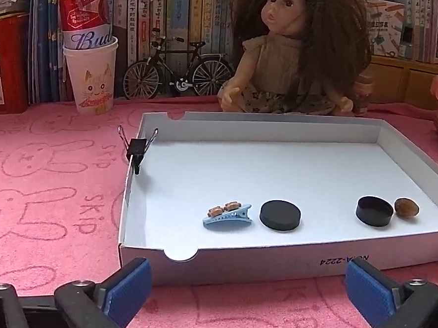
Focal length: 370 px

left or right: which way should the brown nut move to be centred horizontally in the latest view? left
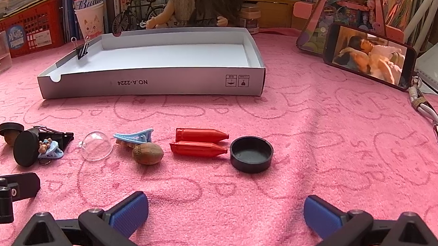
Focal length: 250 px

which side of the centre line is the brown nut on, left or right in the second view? left
